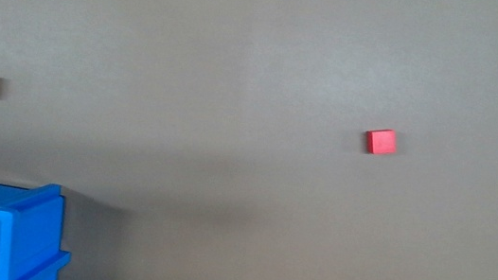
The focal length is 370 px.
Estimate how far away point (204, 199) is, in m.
0.618
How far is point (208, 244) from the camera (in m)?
0.630
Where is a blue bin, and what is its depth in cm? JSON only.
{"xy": [22, 219], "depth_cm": 49.7}
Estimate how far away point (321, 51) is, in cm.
57.9
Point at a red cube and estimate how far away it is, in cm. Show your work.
Position in the image: (382, 139)
Edge pixels: (367, 141), (395, 141)
Span in the image = 395 - 367 = 28 px
True span: about 4.2 cm
Distance from the camera = focal length * true span / span in the image = 370 * 4.2 / 28 = 55.5 cm
